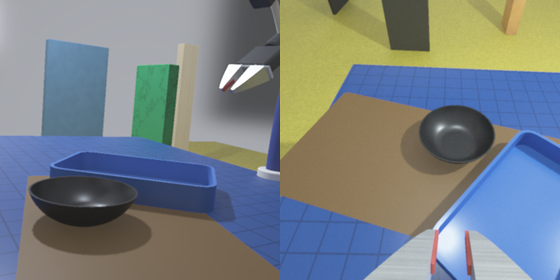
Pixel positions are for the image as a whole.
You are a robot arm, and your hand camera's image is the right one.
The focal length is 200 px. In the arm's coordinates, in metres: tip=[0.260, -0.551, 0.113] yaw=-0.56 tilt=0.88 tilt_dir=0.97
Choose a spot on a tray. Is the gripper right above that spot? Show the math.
Tray: at (535, 212)
Where the gripper would land if it went straight down: (445, 266)
Offset right in the picture ≈ 0.163 m
Offset up in the picture ≈ 0.096 m
Picture right, in the arm's axes = (cos(yaw), sin(yaw)) = (cos(-0.56), sin(-0.56)) = (0.847, -0.531)
Picture up, in the arm's axes = (-sin(yaw), cos(yaw)) = (0.531, 0.847)
Move = offset right * picture right + offset up * picture up = 0.163 * (0.847, -0.531) + 0.096 * (0.531, 0.847) = (0.189, -0.005) m
Goal = tip + move = (0.260, -0.551) + (0.189, -0.005) = (0.449, -0.556) m
Length of the move = sqrt(0.189^2 + (-0.005)^2) = 0.189 m
Lined up (within 0.02 m)? 0.189 >= 0.02, so no
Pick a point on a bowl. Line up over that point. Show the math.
Bowl: at (457, 134)
Where the gripper would land if it went straight down: (445, 266)
Offset right in the picture ≈ 0.018 m
Offset up in the picture ≈ 0.273 m
Picture right, in the arm's axes = (cos(yaw), sin(yaw)) = (cos(-0.56), sin(-0.56)) = (0.847, -0.531)
Picture up, in the arm's axes = (-sin(yaw), cos(yaw)) = (0.531, 0.847)
Move = offset right * picture right + offset up * picture up = 0.018 * (0.847, -0.531) + 0.273 * (0.531, 0.847) = (0.160, 0.222) m
Goal = tip + move = (0.260, -0.551) + (0.160, 0.222) = (0.420, -0.329) m
Length of the move = sqrt(0.160^2 + 0.222^2) = 0.274 m
Lined up before the move (within 0.02 m)? 0.274 >= 0.02, so no
